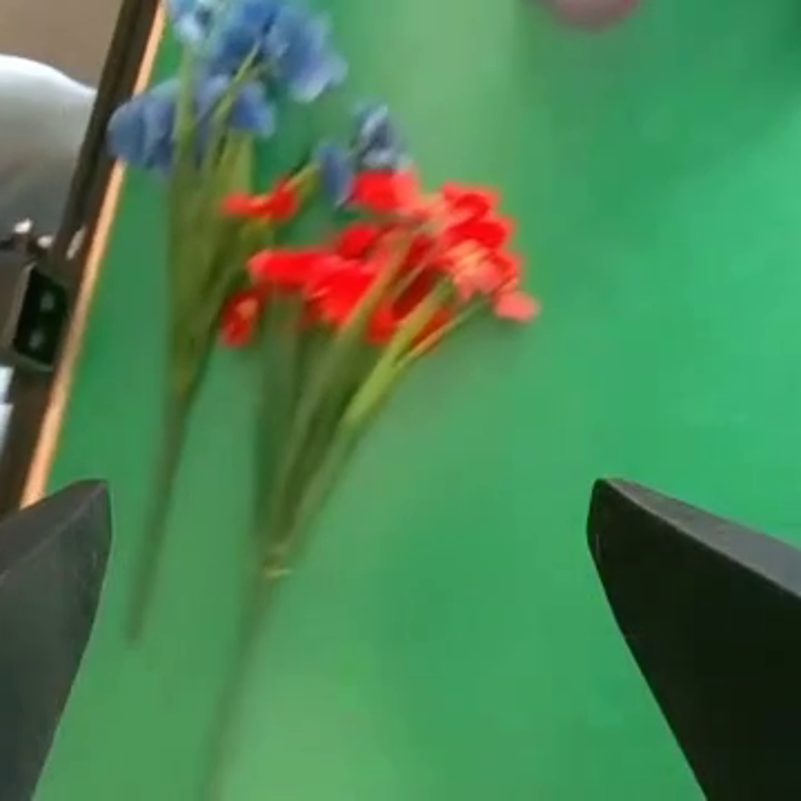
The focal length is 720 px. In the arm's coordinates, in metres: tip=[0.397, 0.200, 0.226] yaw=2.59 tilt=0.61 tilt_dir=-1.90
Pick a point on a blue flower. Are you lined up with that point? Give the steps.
Blue flower: at (270, 32)
Spot straight below the gripper: (399, 545)
Offset right in the picture ≈ -0.049 m
Offset up in the picture ≈ 0.221 m
Picture right, in the arm's axes = (cos(yaw), sin(yaw)) = (cos(2.59), sin(2.59)) = (-0.852, 0.524)
Picture up, in the arm's axes = (-sin(yaw), cos(yaw)) = (-0.524, -0.852)
Move = offset right × picture right + offset up × picture up = -0.049 × (-0.852, 0.524) + 0.221 × (-0.524, -0.852) = (-0.074, -0.214) m
Target = tip + move = (0.397, 0.200) + (-0.074, -0.214) = (0.323, -0.014) m
Length of the move = √((-0.074)² + (-0.214)²) = 0.226 m
Lined up (within 0.02 m)? 0.226 ≥ 0.02, so no
